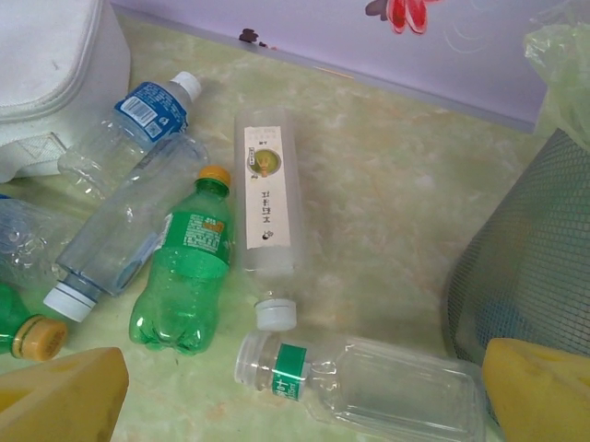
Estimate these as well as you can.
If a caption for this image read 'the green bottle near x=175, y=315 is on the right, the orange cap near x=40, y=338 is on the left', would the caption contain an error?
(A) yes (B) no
(B)

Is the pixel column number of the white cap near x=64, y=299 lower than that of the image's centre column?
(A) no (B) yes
(B)

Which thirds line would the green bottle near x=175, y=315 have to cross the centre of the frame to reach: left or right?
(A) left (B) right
(B)

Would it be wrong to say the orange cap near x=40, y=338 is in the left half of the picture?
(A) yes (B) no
(B)

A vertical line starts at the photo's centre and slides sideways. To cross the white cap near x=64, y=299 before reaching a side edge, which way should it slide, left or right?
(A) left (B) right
(A)

